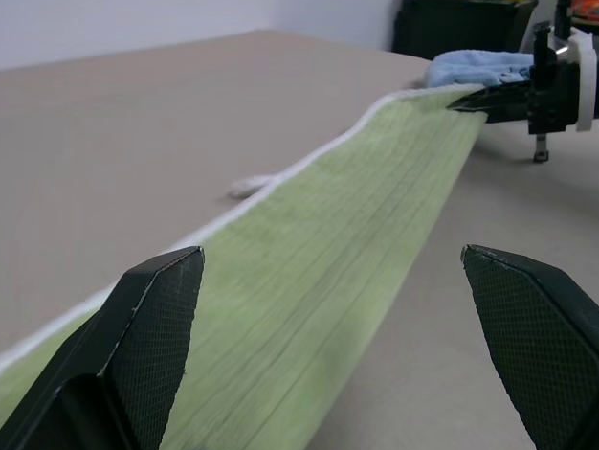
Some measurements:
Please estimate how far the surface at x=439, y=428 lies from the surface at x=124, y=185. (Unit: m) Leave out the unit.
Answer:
0.250
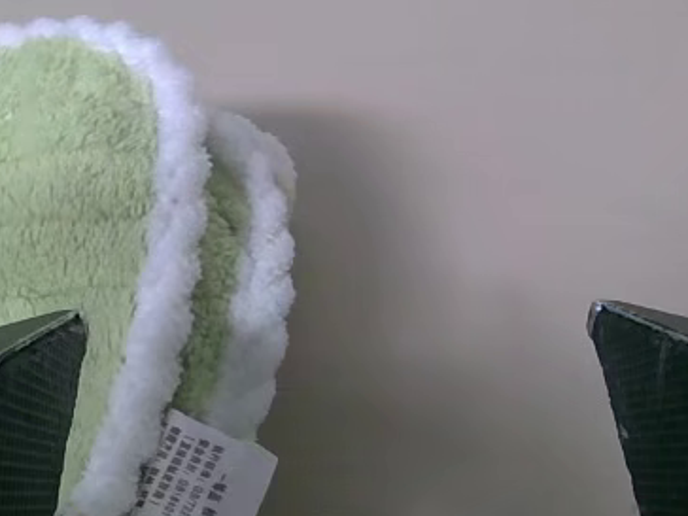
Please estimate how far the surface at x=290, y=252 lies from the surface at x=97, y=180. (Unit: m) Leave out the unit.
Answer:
0.038
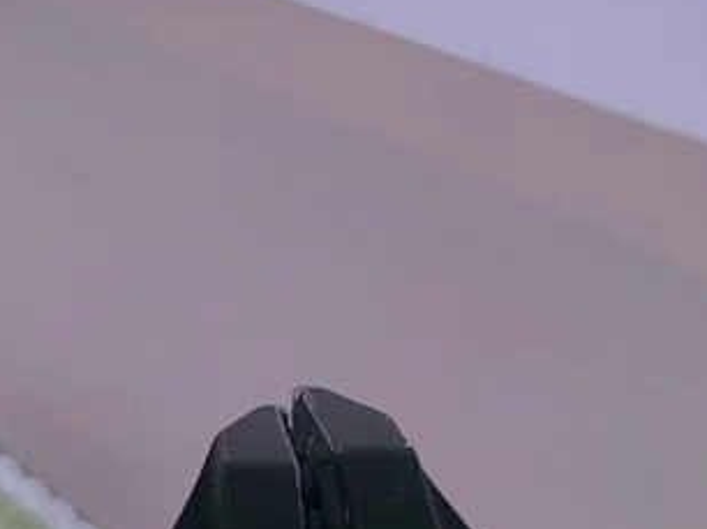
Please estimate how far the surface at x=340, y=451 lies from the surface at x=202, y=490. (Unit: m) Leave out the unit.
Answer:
0.012
